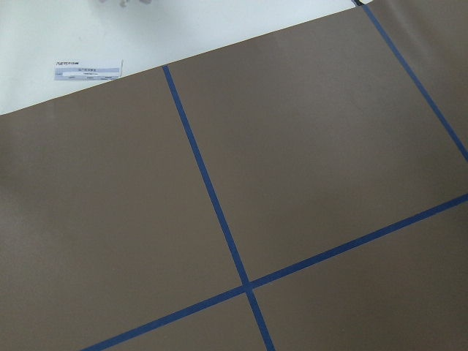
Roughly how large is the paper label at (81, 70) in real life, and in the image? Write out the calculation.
Physical size ≈ 13.9 cm
Opposite edges: (55, 70), (121, 70)
Size in the image = 121 − 55 = 66 px
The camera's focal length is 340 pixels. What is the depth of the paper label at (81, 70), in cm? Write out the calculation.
Distance = focal length × physical size / size in the image = 340 × 13.9 / 66 = 71.6 cm
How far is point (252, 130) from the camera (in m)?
0.559
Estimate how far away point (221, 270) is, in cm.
48.2
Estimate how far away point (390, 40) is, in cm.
62.2
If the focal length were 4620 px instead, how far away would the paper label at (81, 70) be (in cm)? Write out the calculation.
Distance = focal length × physical size / size in the image = 4620 × 13.9 / 66 = 973.0 cm
